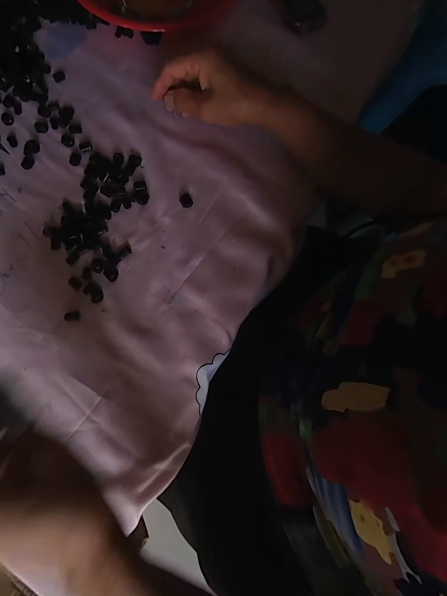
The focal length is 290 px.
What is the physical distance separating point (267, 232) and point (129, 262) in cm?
15.9

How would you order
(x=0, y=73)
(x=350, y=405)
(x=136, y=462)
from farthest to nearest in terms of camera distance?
1. (x=0, y=73)
2. (x=136, y=462)
3. (x=350, y=405)

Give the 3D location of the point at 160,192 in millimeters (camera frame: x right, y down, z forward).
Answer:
(-79, -132, 325)

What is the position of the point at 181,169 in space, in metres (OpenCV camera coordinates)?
(-0.054, -0.163, 0.332)

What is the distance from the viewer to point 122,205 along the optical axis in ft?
1.029

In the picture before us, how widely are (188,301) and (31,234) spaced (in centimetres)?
19.8

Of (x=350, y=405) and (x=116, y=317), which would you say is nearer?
(x=350, y=405)

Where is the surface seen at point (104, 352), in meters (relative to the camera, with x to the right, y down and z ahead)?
(-0.125, 0.053, 0.287)

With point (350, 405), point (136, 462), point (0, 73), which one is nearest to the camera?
point (350, 405)

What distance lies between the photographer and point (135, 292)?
302 millimetres

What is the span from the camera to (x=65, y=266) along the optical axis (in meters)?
0.293

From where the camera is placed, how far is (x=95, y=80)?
33.8 centimetres

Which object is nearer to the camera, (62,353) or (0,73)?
(62,353)

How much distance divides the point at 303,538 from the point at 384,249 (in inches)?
9.39

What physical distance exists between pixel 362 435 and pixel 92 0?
0.570 metres

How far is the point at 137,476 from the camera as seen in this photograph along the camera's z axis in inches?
10.75

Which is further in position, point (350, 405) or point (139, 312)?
point (139, 312)

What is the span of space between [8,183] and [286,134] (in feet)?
1.109

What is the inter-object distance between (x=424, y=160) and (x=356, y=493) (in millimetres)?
326

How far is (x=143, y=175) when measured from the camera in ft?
1.070

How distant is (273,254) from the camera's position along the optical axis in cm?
32.5

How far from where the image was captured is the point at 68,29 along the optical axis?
1.143ft

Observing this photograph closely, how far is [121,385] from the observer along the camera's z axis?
0.285m
